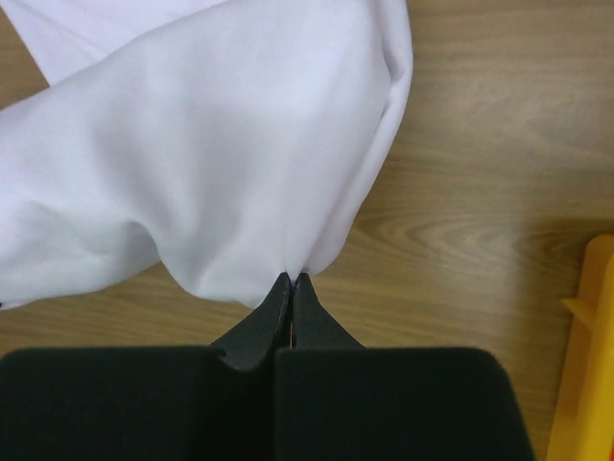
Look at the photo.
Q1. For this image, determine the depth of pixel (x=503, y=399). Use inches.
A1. The z-distance from the camera to pixel (x=503, y=399) is 1.2 in.

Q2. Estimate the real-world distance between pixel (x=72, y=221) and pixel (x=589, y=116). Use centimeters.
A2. The vector from pixel (x=72, y=221) to pixel (x=589, y=116) has a length of 25.6 cm.

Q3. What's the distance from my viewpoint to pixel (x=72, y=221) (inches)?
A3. Along the camera's viewing axis, pixel (x=72, y=221) is 6.2 in out.

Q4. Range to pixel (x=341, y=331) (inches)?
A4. Measured from the camera, pixel (x=341, y=331) is 3.5 in away.

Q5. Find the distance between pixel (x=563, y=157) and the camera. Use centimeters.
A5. The range from the camera to pixel (x=563, y=157) is 20.2 cm.

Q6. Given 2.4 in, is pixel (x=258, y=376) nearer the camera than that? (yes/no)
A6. Yes.

